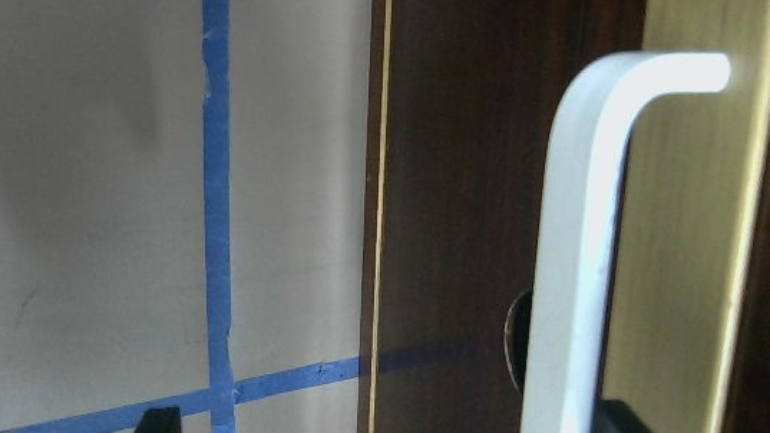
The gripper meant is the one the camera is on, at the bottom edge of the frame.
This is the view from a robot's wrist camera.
Find the gripper displacement, left-right and up-down in the camera view, that aligns it with the drawer at (483,122). I need it in centimetres. Just the number. Positive means right and down.
(3.5, -7.0)
tcp to the drawer at (483,122) along the approach axis, how far
I need it in centimetres. Just the number.
5.5
